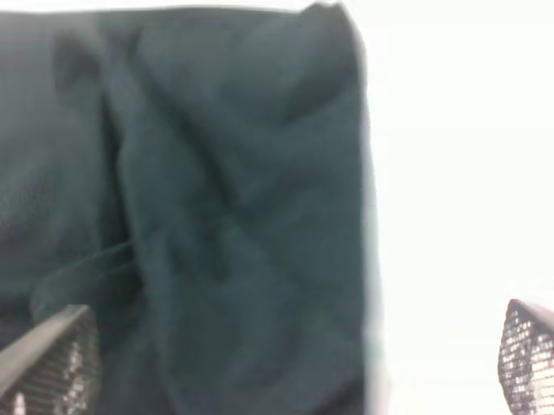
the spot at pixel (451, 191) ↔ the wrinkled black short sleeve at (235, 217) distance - 11.7 centimetres.
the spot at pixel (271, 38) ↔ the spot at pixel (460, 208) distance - 14.2 centimetres.
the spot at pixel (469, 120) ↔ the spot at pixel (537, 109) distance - 3.4 centimetres.
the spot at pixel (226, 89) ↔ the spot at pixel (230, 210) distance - 6.9 centimetres.
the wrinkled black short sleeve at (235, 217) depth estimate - 29.7 centimetres.
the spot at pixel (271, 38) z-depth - 30.5 centimetres.
